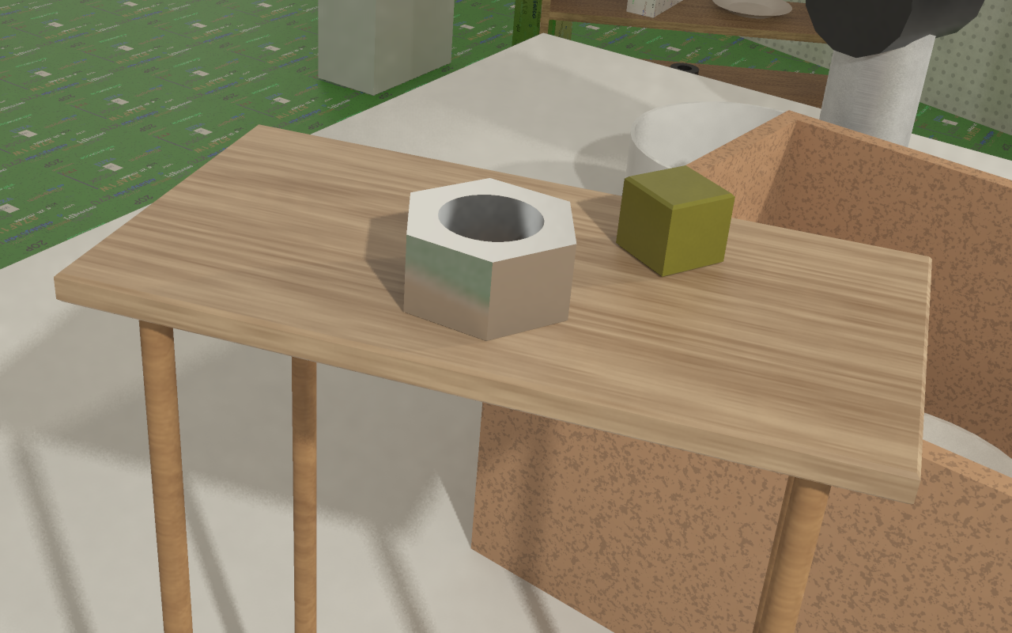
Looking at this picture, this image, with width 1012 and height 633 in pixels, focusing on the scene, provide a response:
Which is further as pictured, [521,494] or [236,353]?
[236,353]

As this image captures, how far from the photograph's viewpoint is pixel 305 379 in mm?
415

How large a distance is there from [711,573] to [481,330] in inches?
13.06

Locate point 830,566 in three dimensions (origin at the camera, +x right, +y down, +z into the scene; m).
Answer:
(0.137, 0.105, 0.543)

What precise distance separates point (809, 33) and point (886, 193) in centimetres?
192.9

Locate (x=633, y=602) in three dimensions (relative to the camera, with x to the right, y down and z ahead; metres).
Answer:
(0.062, 0.139, 0.625)

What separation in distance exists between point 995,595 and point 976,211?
314 mm

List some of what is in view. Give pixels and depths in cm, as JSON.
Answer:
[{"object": "nut", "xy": [488, 271], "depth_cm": 28.3}]

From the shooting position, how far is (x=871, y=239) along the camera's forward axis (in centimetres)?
79.7

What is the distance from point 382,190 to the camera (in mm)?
357

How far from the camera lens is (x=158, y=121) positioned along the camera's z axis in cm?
319.6

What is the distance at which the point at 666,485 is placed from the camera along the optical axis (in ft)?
1.916

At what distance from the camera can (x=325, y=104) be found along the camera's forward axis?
3377mm

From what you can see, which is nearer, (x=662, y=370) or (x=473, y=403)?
(x=662, y=370)

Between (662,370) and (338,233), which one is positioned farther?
(338,233)

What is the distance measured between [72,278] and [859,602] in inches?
14.47

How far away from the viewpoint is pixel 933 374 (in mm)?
804

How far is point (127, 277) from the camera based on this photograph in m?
0.305
